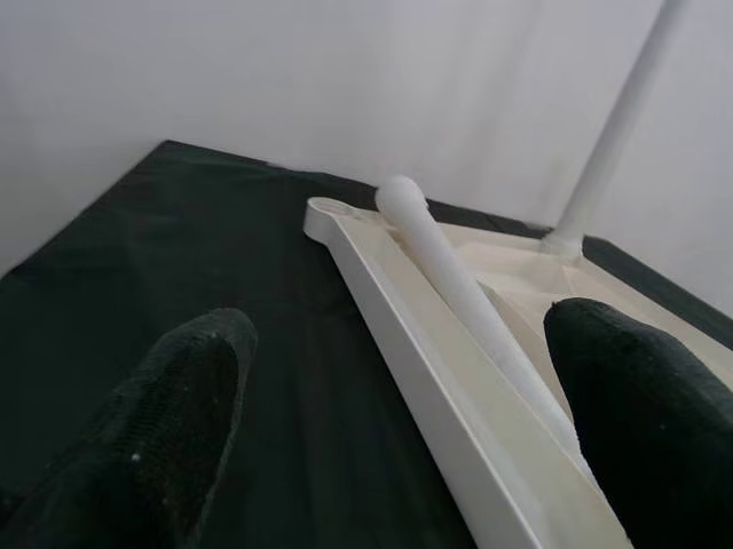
<question>Which object lies further away from the lens, point (x=199, y=453) or point (x=498, y=47)? Reply in plain English.</question>
<answer>Point (x=498, y=47) sits farther back.</answer>
<question>Of point (x=357, y=324) and point (x=314, y=515), which one is farther from the camera? Reply in plain English.</question>
<answer>Point (x=357, y=324) sits farther back.</answer>
<question>Work out how far point (x=321, y=397) is from the camera's viewpoint. [centimeters] Reply in plain English.</question>
<answer>About 29.1 cm from the camera.</answer>
<question>Let me know the depth of point (x=426, y=444). [centimeters] Reply in plain English.</question>
<answer>Around 27.0 cm.</answer>
<question>Camera distance of point (x=475, y=442), in centimeters? Reply in plain English.</question>
<answer>22.6 cm or so.</answer>
<question>Give me the direct distance from point (x=199, y=453) to point (x=321, y=397). [centimeters] Reply in plain English.</question>
<answer>That's roughly 22.3 cm.</answer>
<question>How far is point (x=426, y=444) from point (x=357, y=324), in centimeters? Reply in plain English.</question>
<answer>Around 12.6 cm, point to point.</answer>
